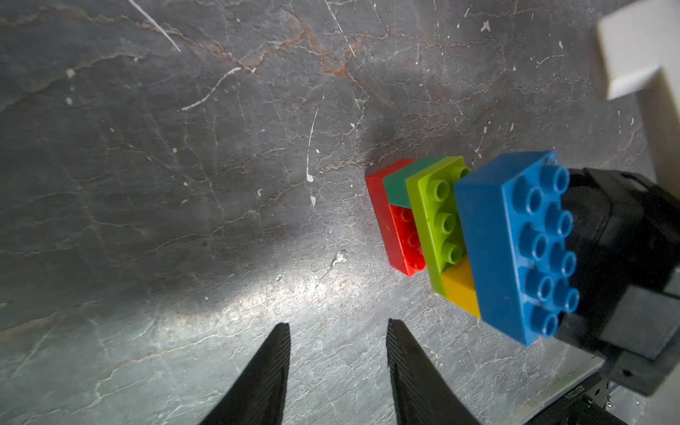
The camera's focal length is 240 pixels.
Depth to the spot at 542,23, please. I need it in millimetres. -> Roughly 213 millimetres
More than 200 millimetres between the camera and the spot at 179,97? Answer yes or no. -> No
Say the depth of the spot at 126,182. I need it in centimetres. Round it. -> Roughly 10 centimetres
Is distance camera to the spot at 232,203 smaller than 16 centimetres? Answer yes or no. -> Yes
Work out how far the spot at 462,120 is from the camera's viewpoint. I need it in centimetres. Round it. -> Roughly 18 centimetres
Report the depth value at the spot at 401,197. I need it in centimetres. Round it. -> Roughly 13 centimetres
